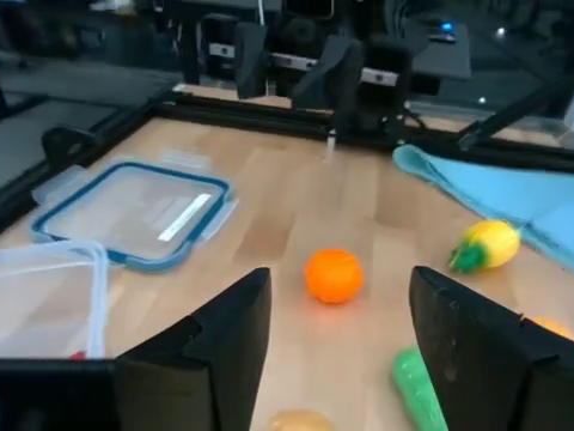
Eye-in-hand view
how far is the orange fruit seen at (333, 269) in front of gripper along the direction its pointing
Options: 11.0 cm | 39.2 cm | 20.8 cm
20.8 cm

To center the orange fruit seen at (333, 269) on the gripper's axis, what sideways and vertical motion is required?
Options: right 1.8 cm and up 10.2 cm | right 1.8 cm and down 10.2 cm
right 1.8 cm and down 10.2 cm

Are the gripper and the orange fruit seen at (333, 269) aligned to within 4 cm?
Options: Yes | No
No

